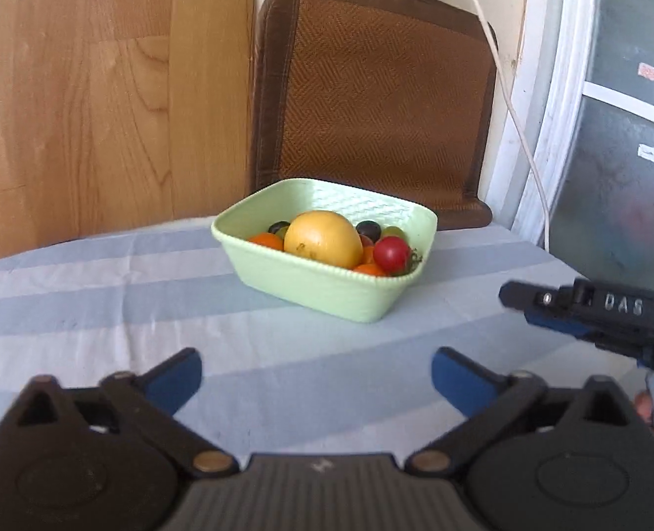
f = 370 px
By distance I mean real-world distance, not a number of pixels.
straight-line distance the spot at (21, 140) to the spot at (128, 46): 155 mm
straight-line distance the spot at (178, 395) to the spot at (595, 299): 190 mm
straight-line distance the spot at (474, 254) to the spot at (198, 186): 330 mm
